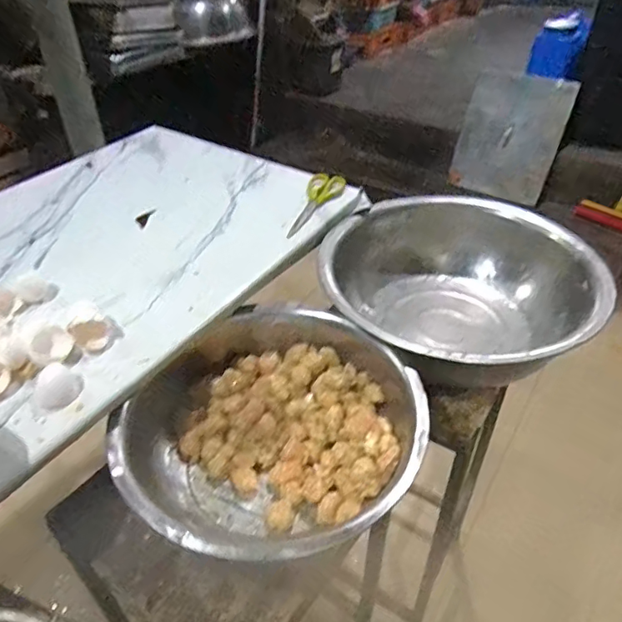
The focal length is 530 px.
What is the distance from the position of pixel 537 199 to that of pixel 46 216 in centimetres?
209.5

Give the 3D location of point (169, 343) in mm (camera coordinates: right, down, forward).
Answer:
(-170, 39, 632)

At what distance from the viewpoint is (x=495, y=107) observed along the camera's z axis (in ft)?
7.693

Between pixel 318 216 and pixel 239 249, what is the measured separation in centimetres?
15.5

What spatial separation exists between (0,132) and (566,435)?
2456 mm

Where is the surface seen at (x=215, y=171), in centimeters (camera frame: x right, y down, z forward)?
(-18.0, -26.3, 99.3)

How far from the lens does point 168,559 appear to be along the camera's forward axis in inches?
22.76

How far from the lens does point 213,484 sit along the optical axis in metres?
0.654

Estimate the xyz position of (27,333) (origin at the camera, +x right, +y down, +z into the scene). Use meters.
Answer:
(-0.327, 0.026, 0.607)

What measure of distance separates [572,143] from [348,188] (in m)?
1.753

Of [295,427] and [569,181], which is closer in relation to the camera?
[295,427]

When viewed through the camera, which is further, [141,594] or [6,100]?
[6,100]

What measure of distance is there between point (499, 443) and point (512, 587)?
435 millimetres

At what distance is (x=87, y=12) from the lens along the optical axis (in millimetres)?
2112

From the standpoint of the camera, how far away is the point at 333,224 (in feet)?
2.852

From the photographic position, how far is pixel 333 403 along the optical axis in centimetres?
66.7

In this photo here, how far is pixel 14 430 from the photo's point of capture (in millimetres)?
533

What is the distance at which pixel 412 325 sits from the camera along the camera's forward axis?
88.4 centimetres

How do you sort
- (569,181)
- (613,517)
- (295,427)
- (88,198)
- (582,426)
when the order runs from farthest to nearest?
(569,181) > (582,426) > (613,517) > (88,198) > (295,427)

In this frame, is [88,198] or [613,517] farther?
[613,517]

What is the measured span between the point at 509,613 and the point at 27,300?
1.258m

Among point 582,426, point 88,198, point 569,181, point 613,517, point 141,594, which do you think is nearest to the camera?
point 141,594

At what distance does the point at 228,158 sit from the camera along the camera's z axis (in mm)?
1041
